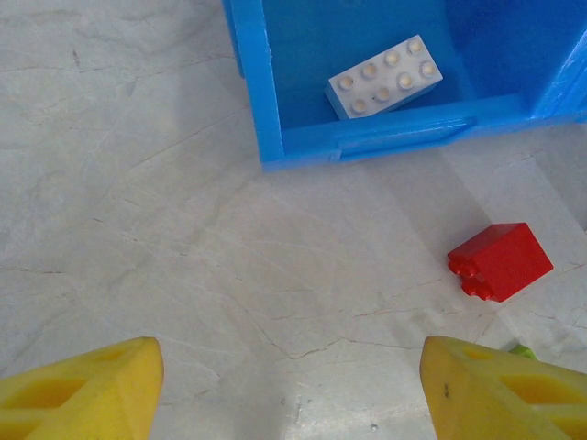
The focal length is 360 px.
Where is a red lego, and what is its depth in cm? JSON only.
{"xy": [502, 260], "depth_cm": 20.5}
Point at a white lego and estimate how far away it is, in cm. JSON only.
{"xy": [386, 82], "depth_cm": 21.6}
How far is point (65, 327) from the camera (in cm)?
22.6
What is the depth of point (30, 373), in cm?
7.0
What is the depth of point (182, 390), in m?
0.226
